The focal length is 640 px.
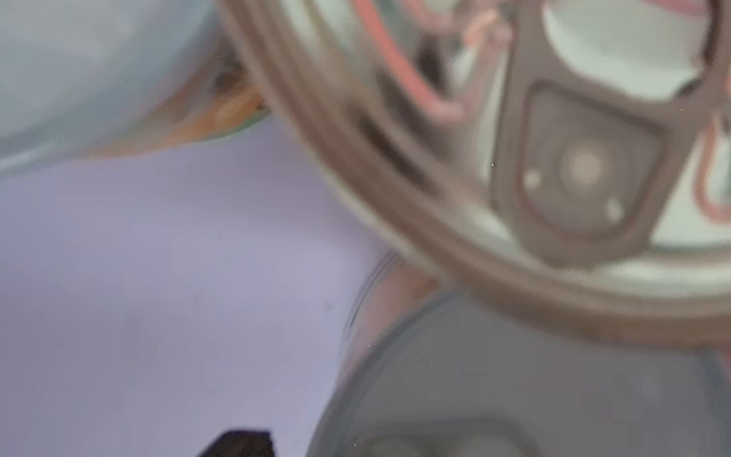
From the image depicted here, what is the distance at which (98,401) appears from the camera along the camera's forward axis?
0.17 m

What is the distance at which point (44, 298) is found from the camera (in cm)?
17.2

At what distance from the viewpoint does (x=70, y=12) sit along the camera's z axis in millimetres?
79

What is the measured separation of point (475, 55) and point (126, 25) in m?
0.04

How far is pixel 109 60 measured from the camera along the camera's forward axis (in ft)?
0.26

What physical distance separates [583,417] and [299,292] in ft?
0.27

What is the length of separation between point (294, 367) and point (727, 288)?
130 millimetres

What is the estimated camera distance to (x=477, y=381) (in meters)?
0.11

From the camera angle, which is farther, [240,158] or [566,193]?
[240,158]

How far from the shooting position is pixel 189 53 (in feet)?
0.26

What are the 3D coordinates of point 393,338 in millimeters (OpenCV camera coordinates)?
(5, 15, 106)

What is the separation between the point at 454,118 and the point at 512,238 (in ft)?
0.04

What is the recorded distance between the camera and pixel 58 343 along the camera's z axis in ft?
0.57

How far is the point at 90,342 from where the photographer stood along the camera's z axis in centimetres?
17.3

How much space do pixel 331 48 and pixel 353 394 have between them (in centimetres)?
6.6

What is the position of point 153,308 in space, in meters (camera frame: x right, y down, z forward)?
(-0.045, 0.015, 0.171)

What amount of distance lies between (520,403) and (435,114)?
65 mm

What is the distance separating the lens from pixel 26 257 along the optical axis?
17.1 cm

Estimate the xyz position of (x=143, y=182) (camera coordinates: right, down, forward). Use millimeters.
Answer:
(-48, -11, 167)

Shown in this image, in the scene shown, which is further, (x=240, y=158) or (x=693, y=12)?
(x=240, y=158)

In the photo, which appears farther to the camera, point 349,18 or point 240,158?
point 240,158
